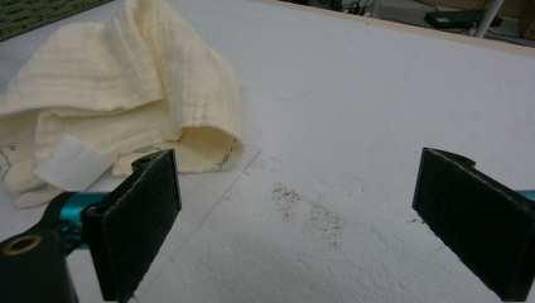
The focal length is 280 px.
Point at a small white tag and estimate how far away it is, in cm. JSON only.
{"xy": [72, 163], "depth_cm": 17.7}
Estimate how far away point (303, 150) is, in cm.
20.5
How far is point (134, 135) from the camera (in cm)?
20.1
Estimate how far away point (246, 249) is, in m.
0.154
